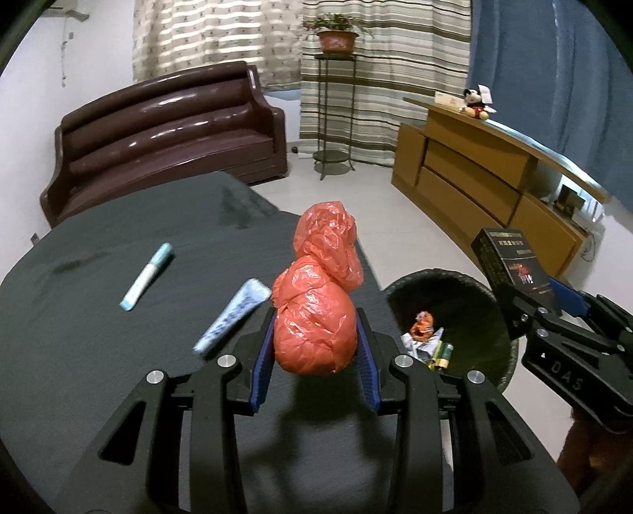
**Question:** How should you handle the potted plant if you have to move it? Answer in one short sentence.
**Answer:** Grip it firmly by the pot and keep it upright so that no soil spills.

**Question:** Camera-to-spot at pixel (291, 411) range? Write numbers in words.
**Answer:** five inches

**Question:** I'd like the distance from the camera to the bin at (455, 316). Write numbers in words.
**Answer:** fifteen inches

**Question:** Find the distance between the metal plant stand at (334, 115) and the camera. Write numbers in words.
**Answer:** sixty-nine inches

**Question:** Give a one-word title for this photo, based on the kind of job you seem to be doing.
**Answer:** Tidying

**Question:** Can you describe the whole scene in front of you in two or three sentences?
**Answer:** My gripper is holding a knotted, orange-red plastic bag above a dark grey table, where a white tube with a teal end and a pale blue-and-white item are lying. An open black bin with some rubbish in it stands beside the table, and another gripper at the right holds a dark box. Behind them are a brown sofa, a plant on a tall stand, patterned curtains and a wooden counter with a small toy on top.

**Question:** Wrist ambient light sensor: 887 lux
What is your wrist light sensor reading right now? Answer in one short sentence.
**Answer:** My wrist light sensor reads 887 lux.

